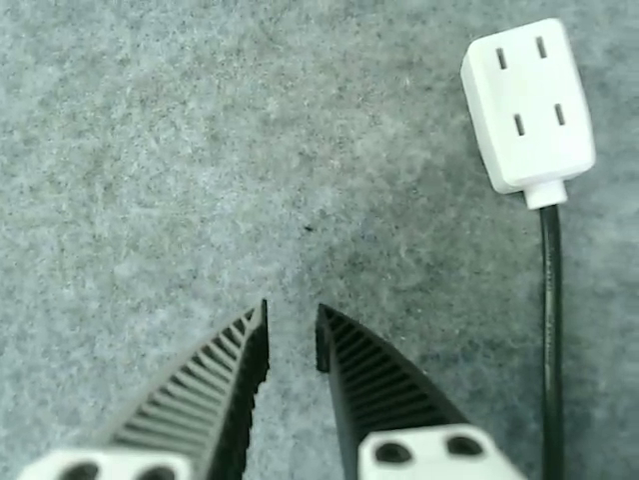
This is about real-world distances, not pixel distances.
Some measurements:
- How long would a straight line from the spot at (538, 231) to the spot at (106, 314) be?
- 16.0 centimetres
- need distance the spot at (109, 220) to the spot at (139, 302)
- About 3.6 centimetres.
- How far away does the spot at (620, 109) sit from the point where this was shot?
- 15.4 centimetres, roughly.
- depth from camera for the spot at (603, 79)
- Approximately 15.7 centimetres.
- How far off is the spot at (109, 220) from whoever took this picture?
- 18.2 centimetres.
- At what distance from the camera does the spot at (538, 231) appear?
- Roughly 15.2 centimetres.
